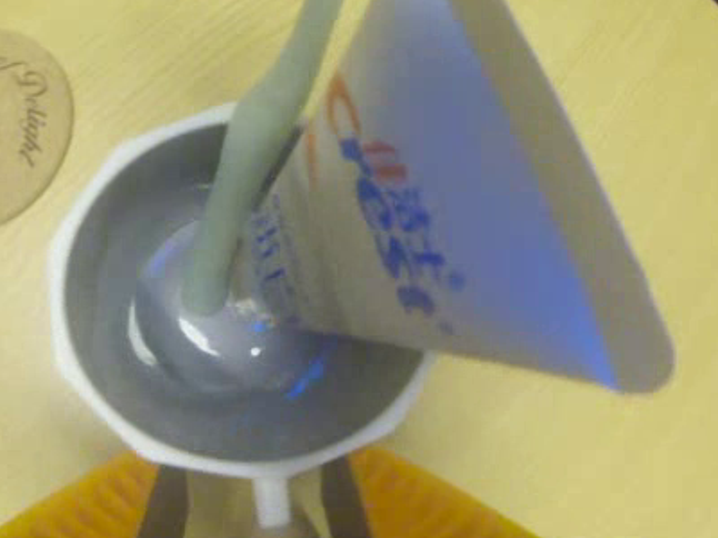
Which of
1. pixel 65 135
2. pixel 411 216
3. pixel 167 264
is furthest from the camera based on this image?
pixel 65 135

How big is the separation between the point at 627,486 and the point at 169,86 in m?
0.286

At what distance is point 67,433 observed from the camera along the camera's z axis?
0.625 feet

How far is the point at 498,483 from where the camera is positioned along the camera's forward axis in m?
0.220

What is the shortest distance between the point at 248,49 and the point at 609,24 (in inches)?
7.32

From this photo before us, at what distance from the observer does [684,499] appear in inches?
9.35

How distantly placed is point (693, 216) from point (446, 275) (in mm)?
258

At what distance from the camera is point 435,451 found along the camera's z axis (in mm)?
216

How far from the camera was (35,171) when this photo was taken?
7.60 inches

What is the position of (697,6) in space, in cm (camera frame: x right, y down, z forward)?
(21.6, -16.6, 27.1)

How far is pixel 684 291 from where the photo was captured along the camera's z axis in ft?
0.803

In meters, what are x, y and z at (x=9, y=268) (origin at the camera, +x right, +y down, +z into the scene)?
(-0.131, 0.003, 0.190)

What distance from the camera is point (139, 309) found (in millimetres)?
152

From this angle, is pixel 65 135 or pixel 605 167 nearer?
pixel 65 135

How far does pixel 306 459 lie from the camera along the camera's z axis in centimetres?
10.2

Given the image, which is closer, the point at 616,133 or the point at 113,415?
the point at 113,415

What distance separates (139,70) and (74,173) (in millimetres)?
55

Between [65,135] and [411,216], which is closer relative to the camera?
[411,216]

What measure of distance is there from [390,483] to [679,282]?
0.192m

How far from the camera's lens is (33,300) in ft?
0.627

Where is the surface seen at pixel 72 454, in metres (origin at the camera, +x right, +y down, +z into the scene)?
(-0.104, 0.085, 0.190)

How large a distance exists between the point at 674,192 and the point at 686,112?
53 millimetres

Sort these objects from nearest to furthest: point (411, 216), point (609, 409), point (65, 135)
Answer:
point (411, 216) < point (65, 135) < point (609, 409)
